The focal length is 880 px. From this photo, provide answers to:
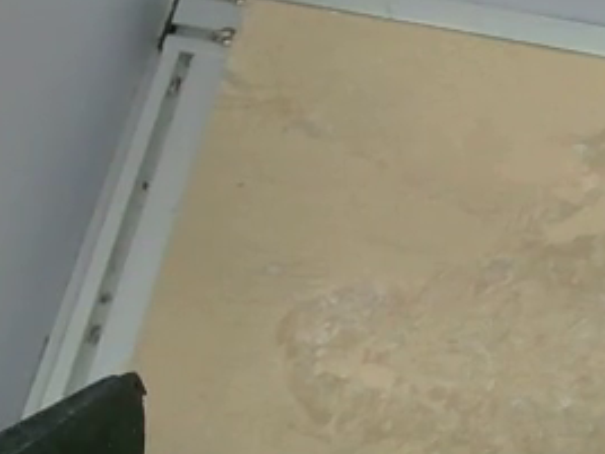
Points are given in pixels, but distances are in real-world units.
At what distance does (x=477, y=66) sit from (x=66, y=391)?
0.928 feet

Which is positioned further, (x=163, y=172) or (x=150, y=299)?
(x=163, y=172)

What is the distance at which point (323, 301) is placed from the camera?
45.5cm

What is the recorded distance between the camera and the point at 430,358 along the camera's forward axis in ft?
1.437

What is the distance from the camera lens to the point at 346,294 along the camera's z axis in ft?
1.494

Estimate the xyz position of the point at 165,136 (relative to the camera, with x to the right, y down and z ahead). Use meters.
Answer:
(-0.075, -0.051, 0.516)

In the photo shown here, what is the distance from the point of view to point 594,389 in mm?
422

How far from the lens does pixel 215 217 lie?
1.573ft

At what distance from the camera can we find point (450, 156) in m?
0.480

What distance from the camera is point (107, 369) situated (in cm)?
46.2

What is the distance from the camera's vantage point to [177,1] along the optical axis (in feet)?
1.828

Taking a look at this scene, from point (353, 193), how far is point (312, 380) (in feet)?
0.341

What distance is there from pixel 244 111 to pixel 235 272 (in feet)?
0.310

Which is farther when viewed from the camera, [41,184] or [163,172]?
[163,172]

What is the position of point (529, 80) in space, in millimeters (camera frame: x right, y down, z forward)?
(130, -84, 494)

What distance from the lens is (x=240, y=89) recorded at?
0.509 meters

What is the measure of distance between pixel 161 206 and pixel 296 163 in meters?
0.077

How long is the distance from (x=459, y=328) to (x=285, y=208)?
11.3 cm

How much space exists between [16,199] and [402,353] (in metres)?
0.200

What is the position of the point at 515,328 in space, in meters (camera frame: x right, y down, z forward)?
(0.109, 0.052, 0.439)

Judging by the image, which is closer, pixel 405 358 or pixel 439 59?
pixel 405 358
